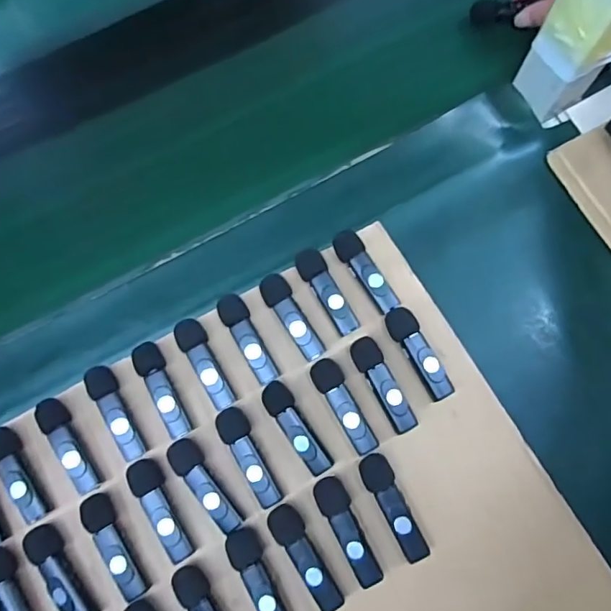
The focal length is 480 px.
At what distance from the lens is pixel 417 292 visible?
337 mm

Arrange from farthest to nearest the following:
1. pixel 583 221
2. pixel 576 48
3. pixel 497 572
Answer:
pixel 583 221
pixel 576 48
pixel 497 572

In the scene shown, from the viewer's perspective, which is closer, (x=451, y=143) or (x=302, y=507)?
(x=302, y=507)

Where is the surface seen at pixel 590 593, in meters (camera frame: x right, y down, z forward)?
(0.169, 0.171, 0.290)

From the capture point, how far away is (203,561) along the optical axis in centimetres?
30.1

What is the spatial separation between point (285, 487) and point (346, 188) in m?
0.23

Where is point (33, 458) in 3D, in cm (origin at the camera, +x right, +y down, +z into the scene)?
(-17.9, 10.1, 31.7)

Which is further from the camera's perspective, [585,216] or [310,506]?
[585,216]

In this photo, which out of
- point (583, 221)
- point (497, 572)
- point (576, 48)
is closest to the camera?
point (497, 572)

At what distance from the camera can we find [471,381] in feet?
1.06

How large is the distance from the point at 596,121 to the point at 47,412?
455 mm

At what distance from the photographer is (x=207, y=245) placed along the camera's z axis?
0.38 m

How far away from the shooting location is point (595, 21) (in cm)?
30.5

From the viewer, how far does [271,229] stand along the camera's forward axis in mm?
386

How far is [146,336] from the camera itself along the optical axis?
354 millimetres

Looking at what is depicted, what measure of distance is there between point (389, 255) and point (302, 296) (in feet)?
0.22

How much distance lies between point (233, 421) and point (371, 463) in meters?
0.09

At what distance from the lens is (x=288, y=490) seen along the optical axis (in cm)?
31.2

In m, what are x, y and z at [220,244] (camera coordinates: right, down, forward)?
(-0.067, -0.049, 0.382)

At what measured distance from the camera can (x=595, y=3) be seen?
0.30 meters

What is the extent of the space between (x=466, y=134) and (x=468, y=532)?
0.957 feet

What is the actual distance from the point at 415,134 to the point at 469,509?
0.28 m

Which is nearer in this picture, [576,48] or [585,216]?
[576,48]
